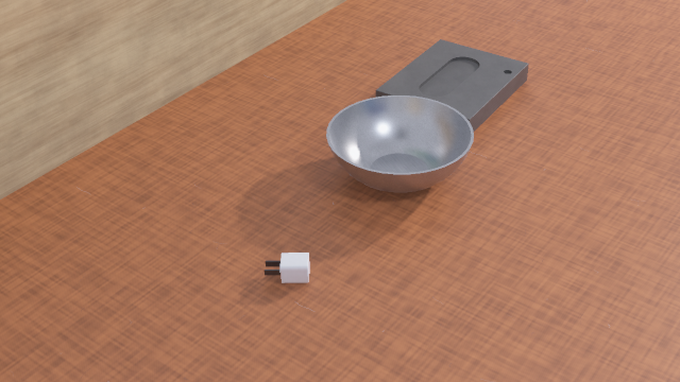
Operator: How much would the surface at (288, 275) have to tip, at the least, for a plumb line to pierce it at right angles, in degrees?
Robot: ~89°
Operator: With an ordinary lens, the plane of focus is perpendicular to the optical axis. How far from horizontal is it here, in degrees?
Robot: ~54°
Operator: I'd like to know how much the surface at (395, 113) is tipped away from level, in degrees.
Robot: ~63°
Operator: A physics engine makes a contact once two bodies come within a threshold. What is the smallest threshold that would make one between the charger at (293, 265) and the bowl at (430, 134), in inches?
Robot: ~4.4 in
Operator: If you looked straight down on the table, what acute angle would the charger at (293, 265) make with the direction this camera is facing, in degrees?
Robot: ~89°
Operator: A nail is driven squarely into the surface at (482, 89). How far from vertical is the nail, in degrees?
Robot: ~0°
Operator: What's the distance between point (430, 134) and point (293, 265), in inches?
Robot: ~10.6 in
